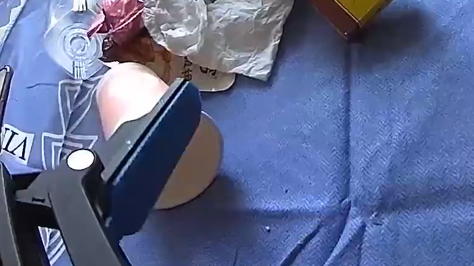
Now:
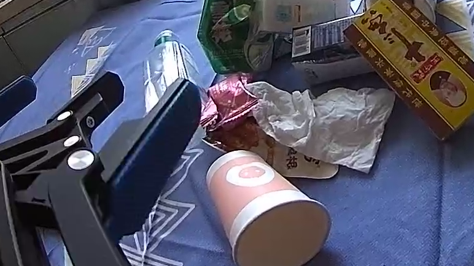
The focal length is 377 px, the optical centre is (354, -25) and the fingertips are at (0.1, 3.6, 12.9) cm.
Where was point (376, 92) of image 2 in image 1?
out of view
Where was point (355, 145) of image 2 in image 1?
[251, 49]
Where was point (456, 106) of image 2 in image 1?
out of view
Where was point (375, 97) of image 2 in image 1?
out of view
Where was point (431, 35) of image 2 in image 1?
out of view
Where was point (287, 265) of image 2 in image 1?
[181, 195]
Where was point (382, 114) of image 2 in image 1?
[280, 13]
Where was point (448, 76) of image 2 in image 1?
out of view
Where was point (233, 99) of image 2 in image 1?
[123, 8]
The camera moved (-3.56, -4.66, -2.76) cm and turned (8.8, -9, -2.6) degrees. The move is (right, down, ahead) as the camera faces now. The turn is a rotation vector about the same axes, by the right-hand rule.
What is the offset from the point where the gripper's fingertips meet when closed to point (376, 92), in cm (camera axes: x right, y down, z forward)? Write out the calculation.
Match in image 1: out of view, so can't triangulate
Depth ≈ 31.1 cm
Right of the camera ≈ 1.8 cm
Down from the camera ≈ 10.0 cm
From the fingertips = (right, down, depth) − fingertips = (1.8, 10.0, 31.1) − (0.1, 3.6, 12.9) = (1.7, 6.4, 18.2) cm
If I closed now, would that point be between the fingertips? no
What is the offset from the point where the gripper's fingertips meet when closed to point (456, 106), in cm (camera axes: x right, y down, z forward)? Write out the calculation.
Match in image 1: out of view, so can't triangulate
Depth ≈ 25.5 cm
Right of the camera ≈ 7.4 cm
Down from the camera ≈ 9.5 cm
From the fingertips = (right, down, depth) − fingertips = (7.4, 9.5, 25.5) − (0.1, 3.6, 12.9) = (7.3, 5.9, 12.6) cm
If I closed now, would that point be between the fingertips? no
